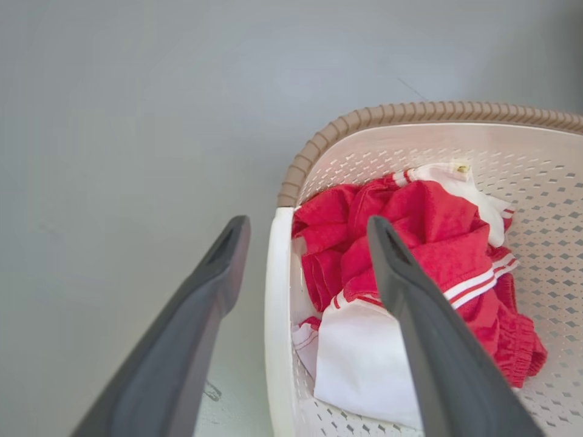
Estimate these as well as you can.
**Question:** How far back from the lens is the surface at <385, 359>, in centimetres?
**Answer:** The distance between the lens and the surface at <385, 359> is 21.1 cm.

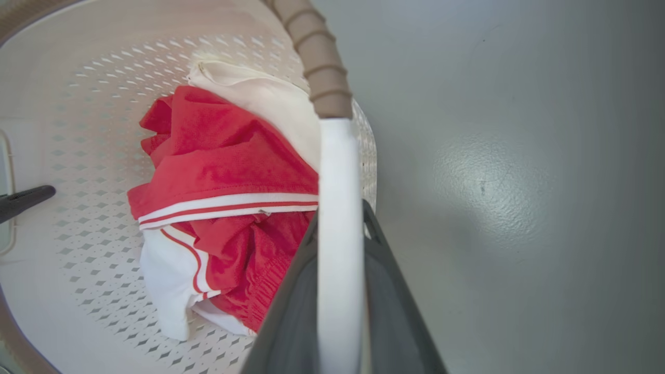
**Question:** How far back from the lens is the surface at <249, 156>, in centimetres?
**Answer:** The distance between the lens and the surface at <249, 156> is 15.8 cm.

